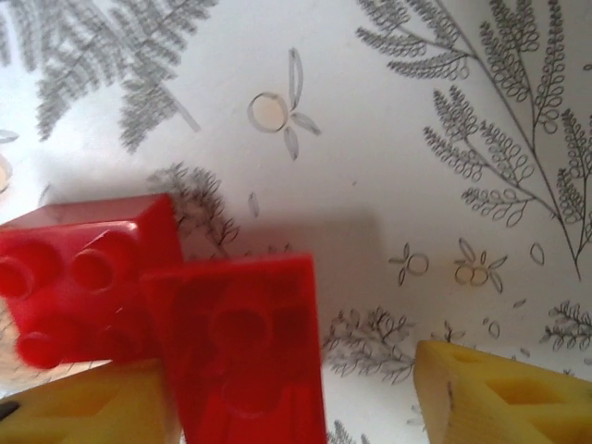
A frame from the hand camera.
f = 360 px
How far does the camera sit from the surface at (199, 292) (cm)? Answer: 6.9 cm
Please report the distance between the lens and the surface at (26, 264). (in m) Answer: 0.068 m
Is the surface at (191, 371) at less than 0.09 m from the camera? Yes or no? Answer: yes
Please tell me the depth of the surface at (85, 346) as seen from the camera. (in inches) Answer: 2.9 in
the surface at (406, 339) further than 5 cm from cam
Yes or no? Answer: yes
